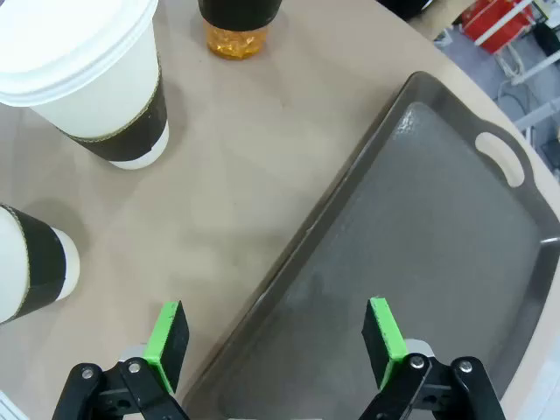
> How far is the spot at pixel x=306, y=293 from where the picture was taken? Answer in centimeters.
24.7 cm
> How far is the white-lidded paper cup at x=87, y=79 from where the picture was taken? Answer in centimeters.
9.4 cm
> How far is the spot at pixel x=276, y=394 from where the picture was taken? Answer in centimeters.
23.2 cm
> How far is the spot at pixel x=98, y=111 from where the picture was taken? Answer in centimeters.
12.6 cm
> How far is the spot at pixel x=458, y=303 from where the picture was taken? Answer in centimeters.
27.3 cm
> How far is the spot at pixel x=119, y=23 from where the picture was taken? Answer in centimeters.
8.8 cm
